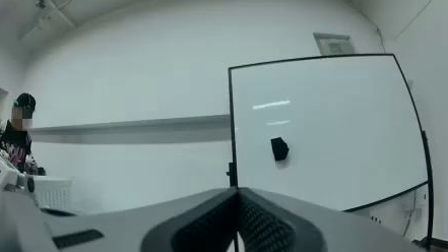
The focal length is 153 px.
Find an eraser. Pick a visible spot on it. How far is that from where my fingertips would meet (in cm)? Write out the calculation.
Where the fingertips would meet: pixel (230, 182), depth: about 10.7 cm
Eraser: pixel (281, 147), depth: about 72.0 cm
Forward = object depth - fingertip depth = 72.0 - 10.7 = 61.3 cm
Right of the fingertips: about 20.6 cm
Down from the fingertips: about 13.2 cm
Total distance = sqrt(forward^2 + right^2 + down^2) = sqrt(61.3^2 + 20.6^2 + 13.2^2) = 66.0 cm
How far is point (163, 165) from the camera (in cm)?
104.4
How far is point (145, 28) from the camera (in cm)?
136.2
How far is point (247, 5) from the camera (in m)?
1.470
